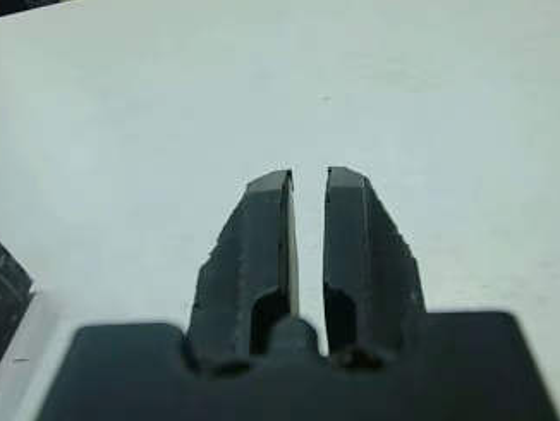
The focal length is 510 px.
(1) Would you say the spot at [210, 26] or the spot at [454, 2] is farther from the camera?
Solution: spot at [210, 26]
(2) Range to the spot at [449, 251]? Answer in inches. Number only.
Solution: 6.7
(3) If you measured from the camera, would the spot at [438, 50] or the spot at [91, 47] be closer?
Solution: spot at [438, 50]
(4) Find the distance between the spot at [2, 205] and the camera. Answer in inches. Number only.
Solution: 10.8
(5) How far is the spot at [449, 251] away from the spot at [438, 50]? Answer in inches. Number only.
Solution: 6.5
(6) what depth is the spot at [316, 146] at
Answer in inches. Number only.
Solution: 9.6
